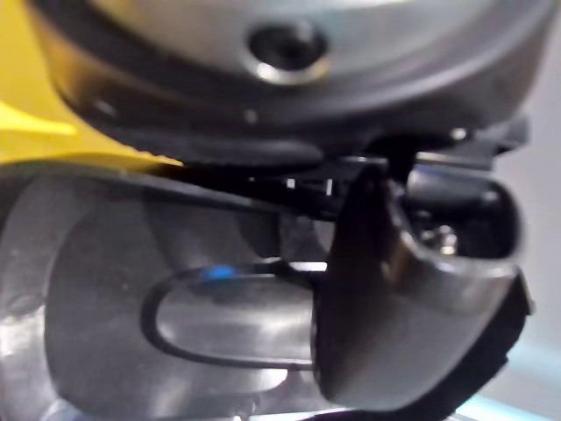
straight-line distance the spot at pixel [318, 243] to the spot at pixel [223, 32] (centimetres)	5.8
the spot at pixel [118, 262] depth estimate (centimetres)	7.9
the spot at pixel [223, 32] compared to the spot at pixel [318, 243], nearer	spot at pixel [223, 32]
